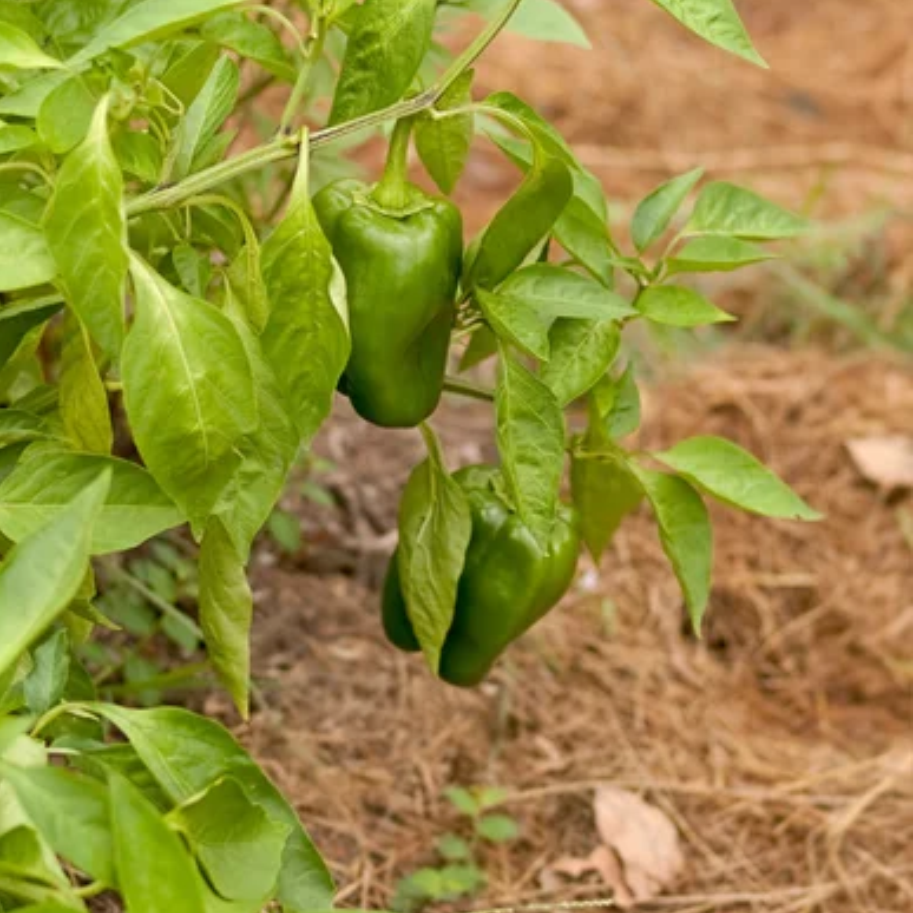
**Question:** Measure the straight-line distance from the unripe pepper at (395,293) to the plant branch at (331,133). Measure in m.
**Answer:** 0.084

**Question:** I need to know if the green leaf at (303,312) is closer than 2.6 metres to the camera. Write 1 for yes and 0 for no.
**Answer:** 1

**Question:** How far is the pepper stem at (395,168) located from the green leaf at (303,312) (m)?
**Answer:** 0.092

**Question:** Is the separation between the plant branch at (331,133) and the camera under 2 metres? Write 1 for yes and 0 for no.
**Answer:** 1

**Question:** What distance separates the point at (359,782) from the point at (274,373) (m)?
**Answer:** 0.467

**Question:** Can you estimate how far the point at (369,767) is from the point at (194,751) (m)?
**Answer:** 0.471

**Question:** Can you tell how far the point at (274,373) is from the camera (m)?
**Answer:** 1.087

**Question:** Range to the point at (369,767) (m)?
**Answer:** 1.516

